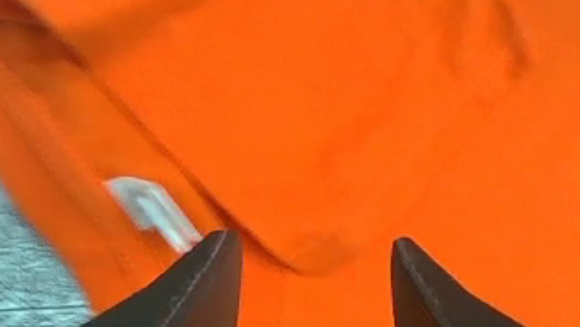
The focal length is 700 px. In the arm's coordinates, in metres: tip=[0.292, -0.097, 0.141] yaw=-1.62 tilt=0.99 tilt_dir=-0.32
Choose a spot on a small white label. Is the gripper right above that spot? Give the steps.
Small white label: at (145, 199)
Spot straight below the gripper: (195, 230)
Error right in the picture ≈ -0.019 m
Error up in the picture ≈ 0.011 m
Picture right, in the arm's axes = (cos(yaw), sin(yaw)) = (cos(-1.62), sin(-1.62)) = (-0.049, -0.999)
Picture up, in the arm's axes = (-sin(yaw), cos(yaw)) = (0.999, -0.049)
Move = error right × picture right + error up × picture up = -0.019 × (-0.049, -0.999) + 0.011 × (0.999, -0.049) = (0.012, 0.018) m
New position = tip + move = (0.292, -0.097) + (0.012, 0.018) = (0.304, -0.079) m
Length of the move = √(0.012² + 0.018²) = 0.022 m
Lined up (within 0.02 m)? 0.022 ≥ 0.02, so no
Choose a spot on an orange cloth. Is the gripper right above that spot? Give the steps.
Orange cloth: at (538, 2)
Spot straight below the gripper: (195, 230)
Error right in the picture ≈ 0.152 m
Error up in the picture ≈ 0.101 m
Picture right, in the arm's axes = (cos(yaw), sin(yaw)) = (cos(-1.62), sin(-1.62)) = (-0.049, -0.999)
Picture up, in the arm's axes = (-sin(yaw), cos(yaw)) = (0.999, -0.049)
Move = error right × picture right + error up × picture up = 0.152 × (-0.049, -0.999) + 0.101 × (0.999, -0.049) = (0.093, -0.157) m
New position = tip + move = (0.292, -0.097) + (0.093, -0.157) = (0.385, -0.254) m
Length of the move = √(0.093² + (-0.157)²) = 0.182 m
Lined up (within 0.02 m)? 0.182 ≥ 0.02, so no
